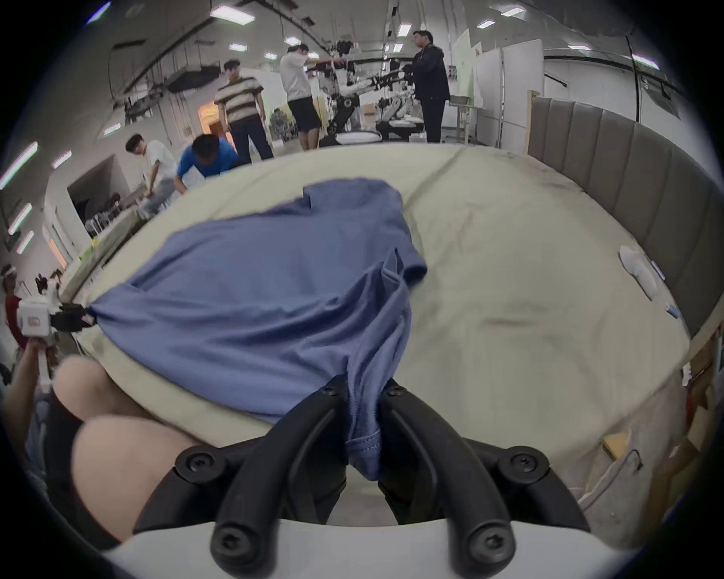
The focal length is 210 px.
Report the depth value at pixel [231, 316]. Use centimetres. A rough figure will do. about 19 centimetres
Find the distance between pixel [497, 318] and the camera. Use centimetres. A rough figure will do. about 19 centimetres
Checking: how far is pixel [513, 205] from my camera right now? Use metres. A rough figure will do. about 0.35 metres
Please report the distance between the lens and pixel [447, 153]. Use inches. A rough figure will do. about 26 inches
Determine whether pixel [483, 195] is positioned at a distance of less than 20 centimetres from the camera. no
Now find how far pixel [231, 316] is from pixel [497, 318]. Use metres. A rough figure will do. about 0.27 metres
